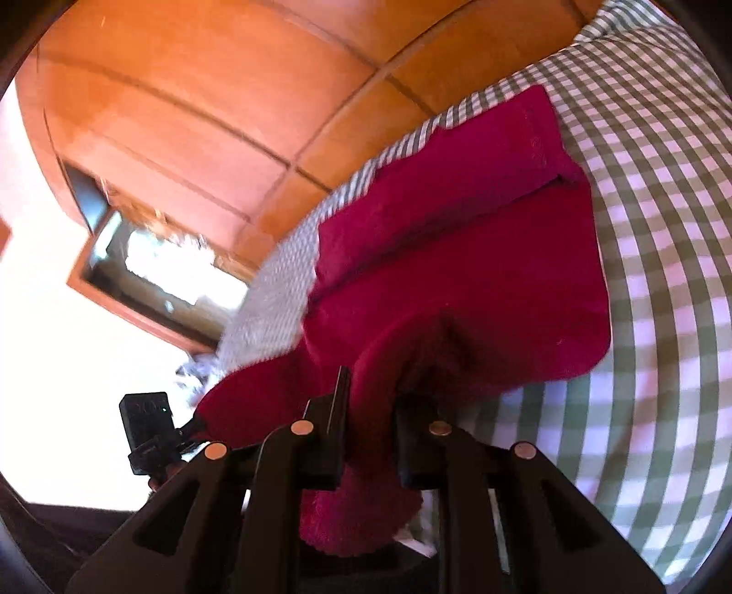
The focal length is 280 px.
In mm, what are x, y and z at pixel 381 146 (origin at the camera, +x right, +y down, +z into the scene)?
(31, -378, 610)

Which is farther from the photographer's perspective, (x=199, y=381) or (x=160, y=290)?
(x=160, y=290)

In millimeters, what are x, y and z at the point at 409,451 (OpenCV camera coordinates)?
(12, 45, 74)

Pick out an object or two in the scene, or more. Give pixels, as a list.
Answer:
- gingham cover (650,256)

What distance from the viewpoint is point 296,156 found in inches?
26.92

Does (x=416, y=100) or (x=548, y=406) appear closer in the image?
(x=548, y=406)

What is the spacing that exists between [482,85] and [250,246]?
1.10 meters

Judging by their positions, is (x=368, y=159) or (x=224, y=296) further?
(x=224, y=296)

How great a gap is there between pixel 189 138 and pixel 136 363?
2.21m

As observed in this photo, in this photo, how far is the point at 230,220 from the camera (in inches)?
39.67

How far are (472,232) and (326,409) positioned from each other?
22.8cm

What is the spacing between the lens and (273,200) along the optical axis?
0.87 m

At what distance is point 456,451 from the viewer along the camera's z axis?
6.9cm

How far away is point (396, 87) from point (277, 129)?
0.33 metres

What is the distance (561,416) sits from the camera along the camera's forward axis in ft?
0.47

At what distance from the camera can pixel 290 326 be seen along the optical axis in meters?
0.57

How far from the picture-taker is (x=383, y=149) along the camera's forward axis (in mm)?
616

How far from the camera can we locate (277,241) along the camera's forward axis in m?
1.09
